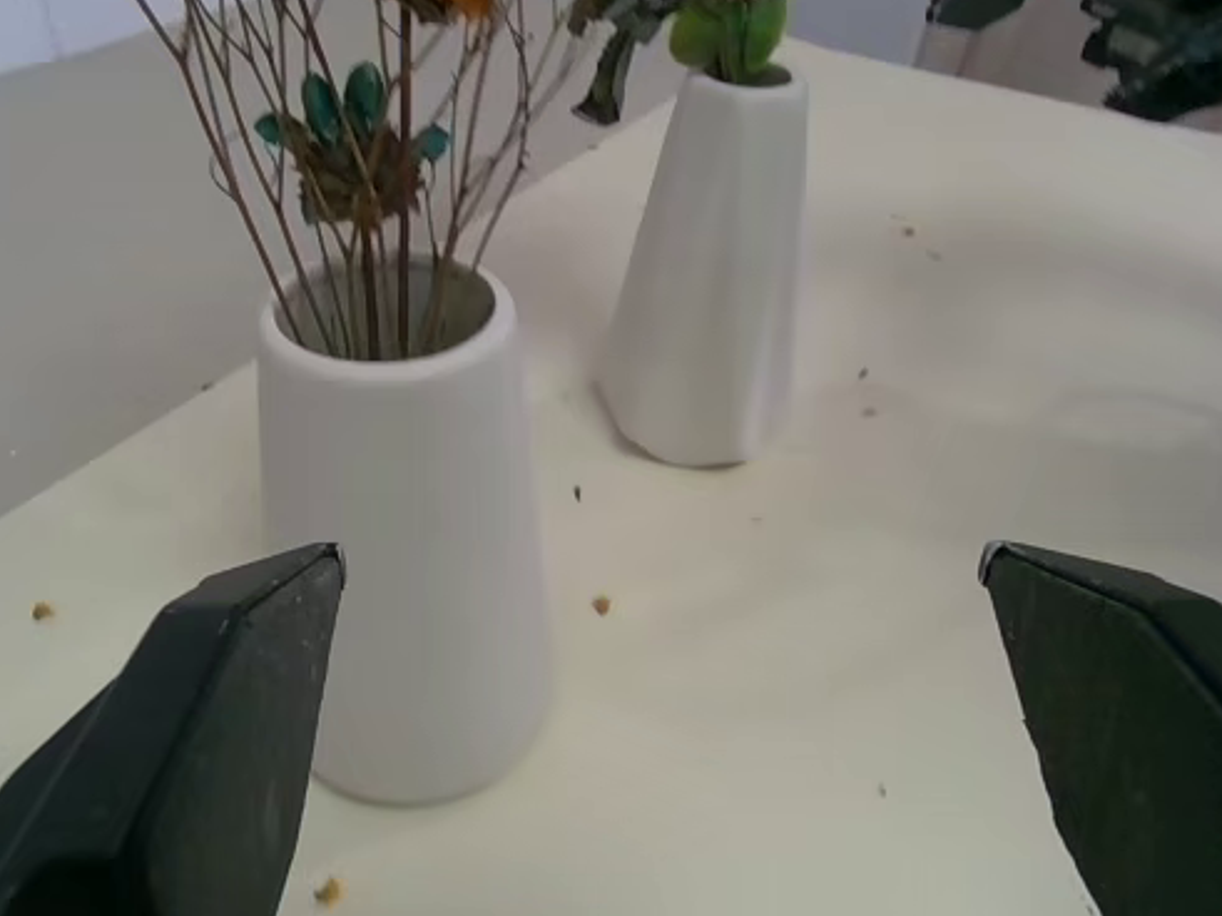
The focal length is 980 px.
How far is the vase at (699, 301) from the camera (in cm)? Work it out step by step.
Physical size: about 13.7 cm
Edge pixels: (688, 463), (716, 81)
Apparent size = sqrt((716 - 688)^2 + (463 - 81)^2) = 383 px
Distance = focal length * physical size / apparent size = 980 * 13.7 / 383 = 35.1 cm
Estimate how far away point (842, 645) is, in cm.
32.2
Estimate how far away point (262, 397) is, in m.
0.209
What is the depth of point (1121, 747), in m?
0.080
